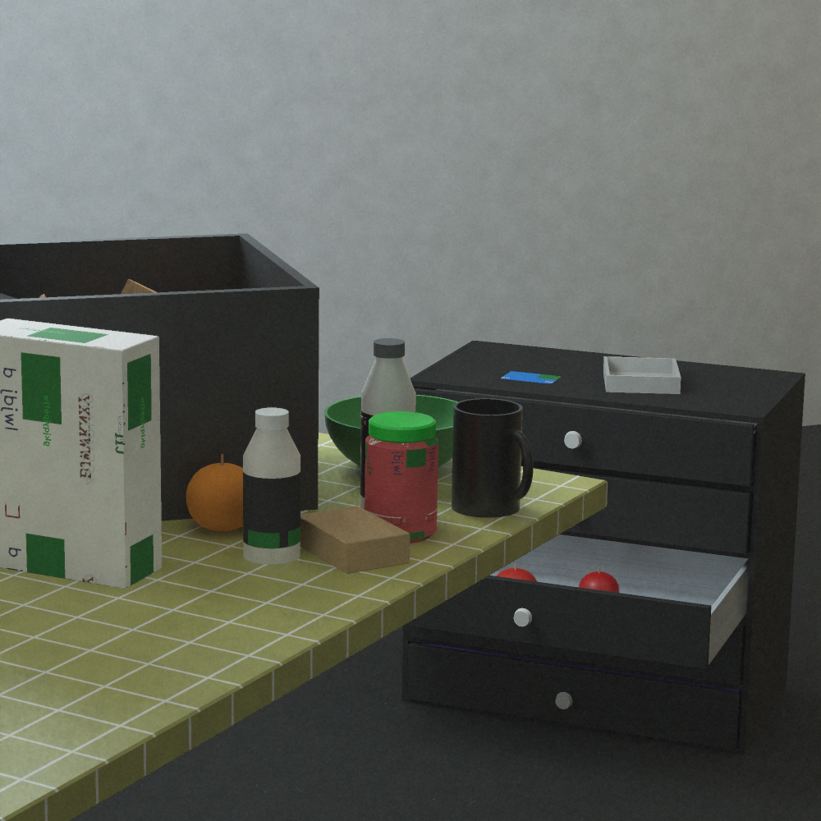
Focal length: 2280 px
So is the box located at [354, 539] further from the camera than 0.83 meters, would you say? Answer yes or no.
Yes.
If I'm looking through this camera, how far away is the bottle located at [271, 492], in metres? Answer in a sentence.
It's 2.04 meters away.
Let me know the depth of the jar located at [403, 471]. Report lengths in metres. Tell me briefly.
Maybe 2.10 meters.
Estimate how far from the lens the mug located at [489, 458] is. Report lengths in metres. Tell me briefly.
Looks like 2.19 meters.
